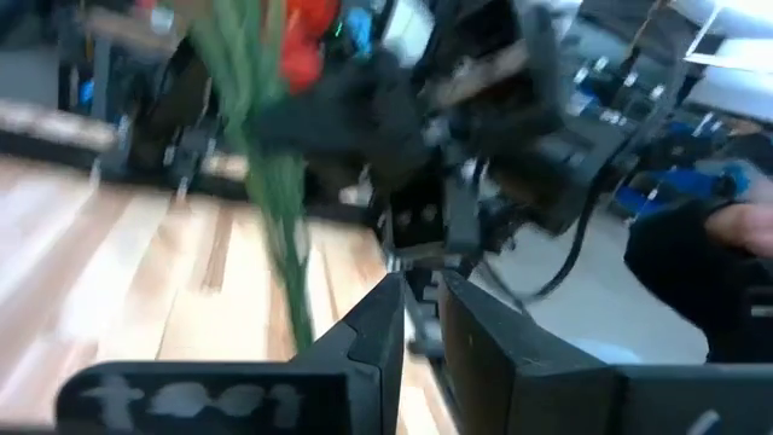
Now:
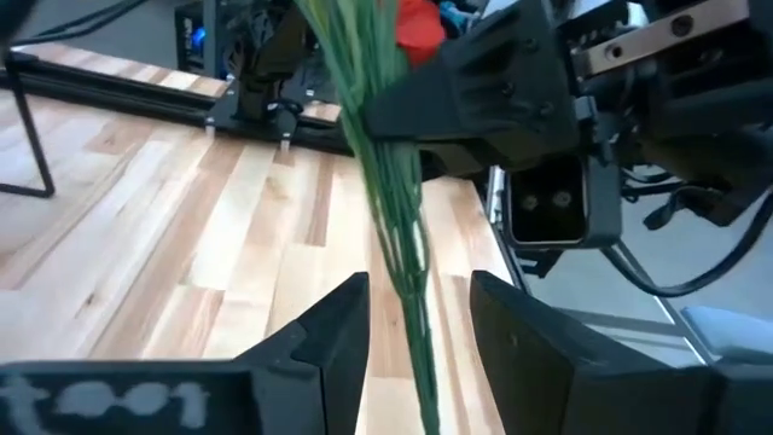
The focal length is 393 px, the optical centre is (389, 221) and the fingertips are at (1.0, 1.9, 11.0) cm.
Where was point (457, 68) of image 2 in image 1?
[330, 98]
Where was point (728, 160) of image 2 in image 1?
[550, 183]
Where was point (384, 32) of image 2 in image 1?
[268, 62]
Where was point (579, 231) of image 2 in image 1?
[442, 235]
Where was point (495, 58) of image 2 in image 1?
[364, 92]
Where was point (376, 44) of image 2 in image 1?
[258, 65]
